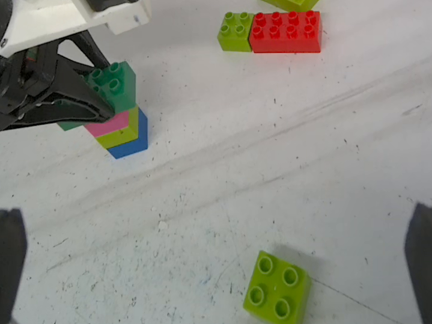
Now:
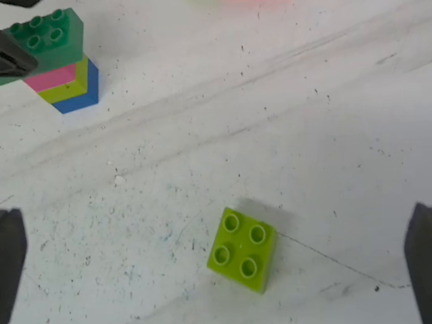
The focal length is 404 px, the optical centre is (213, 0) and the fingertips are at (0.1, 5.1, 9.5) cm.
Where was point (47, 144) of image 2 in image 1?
[97, 191]
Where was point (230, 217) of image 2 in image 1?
[264, 259]
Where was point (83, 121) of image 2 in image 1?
[130, 169]
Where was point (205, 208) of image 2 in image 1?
[242, 253]
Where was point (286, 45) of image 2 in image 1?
[316, 97]
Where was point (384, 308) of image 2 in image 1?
out of view
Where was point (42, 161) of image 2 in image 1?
[94, 206]
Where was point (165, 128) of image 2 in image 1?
[204, 176]
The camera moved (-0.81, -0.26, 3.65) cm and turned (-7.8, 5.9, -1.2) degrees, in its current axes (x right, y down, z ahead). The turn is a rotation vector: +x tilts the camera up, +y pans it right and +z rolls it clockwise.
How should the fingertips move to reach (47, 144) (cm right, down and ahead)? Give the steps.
Match in image 1: (97, 191)
Lens distortion: small, but non-square pixels can throw off triangulation
Depth ≈ 31.9 cm
Right of the camera ≈ -13.1 cm
Down from the camera ≈ 10.6 cm
Offset = (right, down, depth) − fingertips = (-13.1, 10.6, 31.9) − (0.1, 5.1, 9.5) = (-13.2, 5.5, 22.4) cm
Would closing now pinch that exact spot? no
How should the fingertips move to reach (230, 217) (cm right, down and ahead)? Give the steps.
Match in image 1: (264, 259)
Lens distortion: small, but non-square pixels can throw off triangulation
Depth ≈ 24.0 cm
Right of the camera ≈ 1.0 cm
Down from the camera ≈ 12.0 cm
Offset = (right, down, depth) − fingertips = (1.0, 12.0, 24.0) − (0.1, 5.1, 9.5) = (0.9, 6.9, 14.5) cm
Would closing now pinch that exact spot? no
